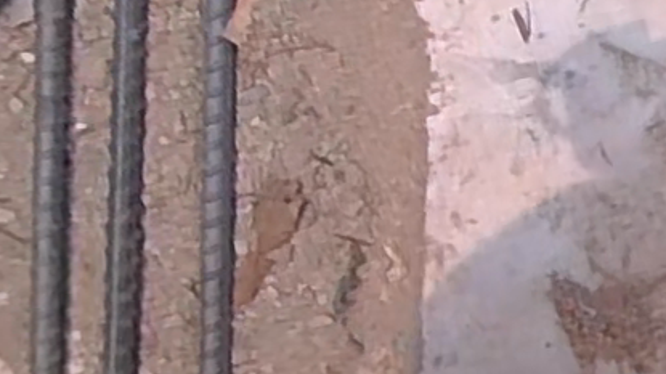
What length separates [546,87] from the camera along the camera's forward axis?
1.280ft

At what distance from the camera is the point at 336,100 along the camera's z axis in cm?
38.9

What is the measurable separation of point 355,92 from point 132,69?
85 mm

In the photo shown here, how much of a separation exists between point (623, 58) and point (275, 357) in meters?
0.185

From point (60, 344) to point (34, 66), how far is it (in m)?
0.106

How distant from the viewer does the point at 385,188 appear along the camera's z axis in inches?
15.53

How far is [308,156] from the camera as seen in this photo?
388 millimetres

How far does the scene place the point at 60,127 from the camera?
39.1cm

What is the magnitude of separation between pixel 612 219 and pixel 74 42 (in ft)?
0.730

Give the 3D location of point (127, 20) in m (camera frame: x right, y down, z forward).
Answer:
(-0.076, -0.064, 0.384)

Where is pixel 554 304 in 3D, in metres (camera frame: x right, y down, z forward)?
(0.091, 0.049, 0.395)

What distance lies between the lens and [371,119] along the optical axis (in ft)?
1.284

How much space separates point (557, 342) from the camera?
0.397 meters

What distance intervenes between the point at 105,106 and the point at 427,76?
125mm

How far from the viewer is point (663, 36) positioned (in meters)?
0.387

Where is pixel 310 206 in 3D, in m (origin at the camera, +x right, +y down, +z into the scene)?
(-0.008, 0.007, 0.389)

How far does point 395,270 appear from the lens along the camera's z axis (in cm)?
39.6

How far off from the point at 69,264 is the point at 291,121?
0.099 m
